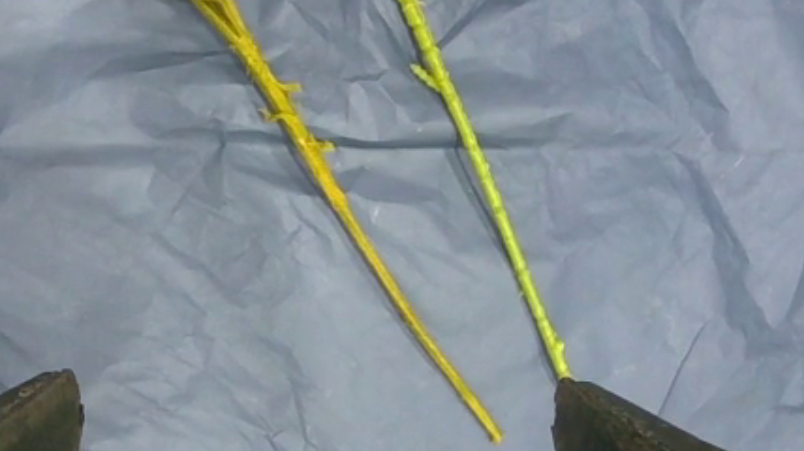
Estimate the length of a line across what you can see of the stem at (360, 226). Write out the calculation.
Physical size ≈ 19.6 cm
Edge pixels: (221, 10), (498, 440)
Size in the image = √((498 − 221)² + (440 − 10)²) = 511 px
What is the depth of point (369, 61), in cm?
30.1
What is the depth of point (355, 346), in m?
0.32
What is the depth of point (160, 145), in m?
0.29
